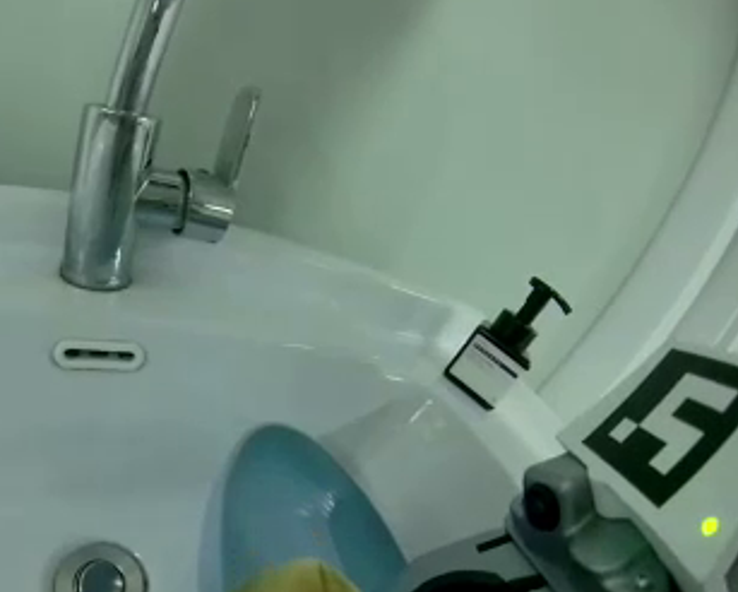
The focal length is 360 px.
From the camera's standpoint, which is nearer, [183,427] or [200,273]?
[183,427]

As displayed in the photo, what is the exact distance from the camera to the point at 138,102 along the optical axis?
17.3cm

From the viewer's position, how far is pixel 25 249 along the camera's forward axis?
0.611ft

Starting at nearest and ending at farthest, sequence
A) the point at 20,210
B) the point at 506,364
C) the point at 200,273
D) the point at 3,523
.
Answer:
the point at 3,523, the point at 20,210, the point at 200,273, the point at 506,364

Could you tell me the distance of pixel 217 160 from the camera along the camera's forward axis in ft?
0.81

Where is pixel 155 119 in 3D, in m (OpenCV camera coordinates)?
(-0.109, -0.109, 0.186)

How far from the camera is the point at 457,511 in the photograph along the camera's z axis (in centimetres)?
29.9

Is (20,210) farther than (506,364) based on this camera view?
No

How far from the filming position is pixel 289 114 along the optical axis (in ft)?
1.42

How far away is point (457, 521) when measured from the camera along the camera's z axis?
29.4cm

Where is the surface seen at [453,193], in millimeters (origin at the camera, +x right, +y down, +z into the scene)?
(133, -160, 626)

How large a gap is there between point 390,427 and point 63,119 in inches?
17.79

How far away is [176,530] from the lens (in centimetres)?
20.1

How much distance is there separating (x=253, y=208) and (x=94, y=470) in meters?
0.36

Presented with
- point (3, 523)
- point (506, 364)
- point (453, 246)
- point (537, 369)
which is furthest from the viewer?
point (537, 369)

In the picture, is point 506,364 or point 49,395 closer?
point 49,395

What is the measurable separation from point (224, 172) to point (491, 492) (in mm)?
330

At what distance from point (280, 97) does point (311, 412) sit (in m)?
0.35

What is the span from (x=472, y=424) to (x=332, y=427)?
138mm

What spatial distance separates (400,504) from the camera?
319mm

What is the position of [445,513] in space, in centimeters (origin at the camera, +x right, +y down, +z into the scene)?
(8.1, 18.5, 30.1)

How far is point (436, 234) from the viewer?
645 millimetres

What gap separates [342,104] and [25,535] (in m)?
0.54
